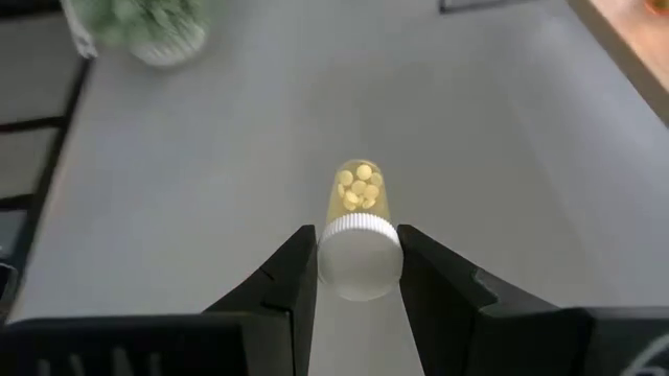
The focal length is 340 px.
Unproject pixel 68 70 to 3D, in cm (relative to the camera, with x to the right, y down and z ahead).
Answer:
(-35.0, -15.2, 44.4)

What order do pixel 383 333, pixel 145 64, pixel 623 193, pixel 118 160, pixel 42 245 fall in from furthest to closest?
pixel 145 64, pixel 118 160, pixel 42 245, pixel 623 193, pixel 383 333

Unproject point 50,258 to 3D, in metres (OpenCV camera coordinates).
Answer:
(-0.261, 0.068, 0.310)

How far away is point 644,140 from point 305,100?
0.330 metres

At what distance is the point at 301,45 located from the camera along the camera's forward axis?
16.55 inches

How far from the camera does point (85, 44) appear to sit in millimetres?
452

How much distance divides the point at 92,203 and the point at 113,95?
0.150 metres

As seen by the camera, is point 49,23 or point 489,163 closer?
point 489,163

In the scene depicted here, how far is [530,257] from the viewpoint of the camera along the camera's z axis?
0.270 metres

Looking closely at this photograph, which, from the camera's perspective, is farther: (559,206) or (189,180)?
(189,180)

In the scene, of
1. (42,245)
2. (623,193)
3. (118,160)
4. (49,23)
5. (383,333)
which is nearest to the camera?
(383,333)

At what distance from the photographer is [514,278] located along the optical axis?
0.263m

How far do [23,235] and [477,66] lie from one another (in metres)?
0.497

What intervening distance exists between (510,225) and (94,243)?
37.4 centimetres

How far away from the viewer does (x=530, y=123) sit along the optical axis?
33.4 cm

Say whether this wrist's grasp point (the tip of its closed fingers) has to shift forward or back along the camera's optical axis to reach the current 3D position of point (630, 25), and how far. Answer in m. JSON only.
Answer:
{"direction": "forward", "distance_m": 0.080}

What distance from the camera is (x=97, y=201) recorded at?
336 mm

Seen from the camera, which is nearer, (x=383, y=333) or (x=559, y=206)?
(x=383, y=333)

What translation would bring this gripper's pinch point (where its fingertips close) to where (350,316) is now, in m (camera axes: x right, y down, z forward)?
(0.003, 0.083, 0.152)

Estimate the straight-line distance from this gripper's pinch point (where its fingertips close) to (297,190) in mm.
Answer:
216

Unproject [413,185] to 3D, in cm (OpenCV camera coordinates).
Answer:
(7.4, 0.0, 31.2)

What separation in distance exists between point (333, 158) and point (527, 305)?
28.0 cm

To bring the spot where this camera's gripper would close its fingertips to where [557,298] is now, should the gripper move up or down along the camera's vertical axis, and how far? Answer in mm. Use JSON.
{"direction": "down", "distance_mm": 67}

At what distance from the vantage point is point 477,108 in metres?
0.349

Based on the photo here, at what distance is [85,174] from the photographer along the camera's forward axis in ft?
1.161

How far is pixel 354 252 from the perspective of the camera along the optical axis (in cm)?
9.1

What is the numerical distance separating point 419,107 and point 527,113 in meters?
0.107
